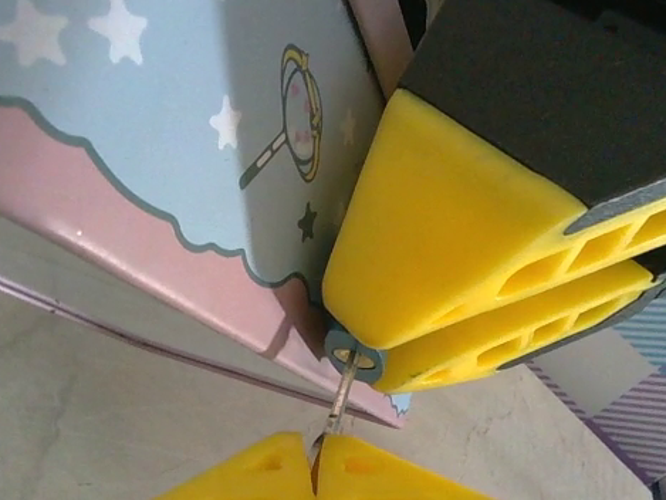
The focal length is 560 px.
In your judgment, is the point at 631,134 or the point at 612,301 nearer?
the point at 631,134

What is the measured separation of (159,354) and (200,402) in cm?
3.0

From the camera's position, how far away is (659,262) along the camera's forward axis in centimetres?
11.9

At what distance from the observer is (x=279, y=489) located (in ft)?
0.236

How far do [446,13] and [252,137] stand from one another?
0.125 ft

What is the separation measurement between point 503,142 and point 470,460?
0.335m

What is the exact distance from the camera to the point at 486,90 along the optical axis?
82 millimetres

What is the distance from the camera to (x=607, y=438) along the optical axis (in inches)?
24.52

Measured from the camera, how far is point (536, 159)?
0.250 feet

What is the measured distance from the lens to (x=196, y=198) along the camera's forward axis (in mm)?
73

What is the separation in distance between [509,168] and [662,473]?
0.672 metres

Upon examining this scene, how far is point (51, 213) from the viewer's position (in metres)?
0.055

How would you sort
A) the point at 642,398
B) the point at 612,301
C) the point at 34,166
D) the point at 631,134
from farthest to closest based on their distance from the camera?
1. the point at 642,398
2. the point at 612,301
3. the point at 631,134
4. the point at 34,166

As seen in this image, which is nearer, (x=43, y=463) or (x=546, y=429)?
(x=43, y=463)

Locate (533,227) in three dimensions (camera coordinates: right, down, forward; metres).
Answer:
(0.026, -0.003, 0.074)

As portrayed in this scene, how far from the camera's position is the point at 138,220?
2.52 inches

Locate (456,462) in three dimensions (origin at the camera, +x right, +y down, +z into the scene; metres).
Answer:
(0.079, 0.136, 0.356)

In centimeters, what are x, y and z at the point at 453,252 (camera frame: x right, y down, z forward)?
(1.7, 0.0, 7.9)

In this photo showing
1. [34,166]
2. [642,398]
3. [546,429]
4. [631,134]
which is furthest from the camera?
[642,398]

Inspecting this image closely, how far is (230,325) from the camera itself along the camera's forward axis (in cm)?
8.0

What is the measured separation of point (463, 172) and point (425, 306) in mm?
20

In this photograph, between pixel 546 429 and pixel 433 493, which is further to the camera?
pixel 546 429

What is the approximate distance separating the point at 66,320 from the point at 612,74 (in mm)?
229
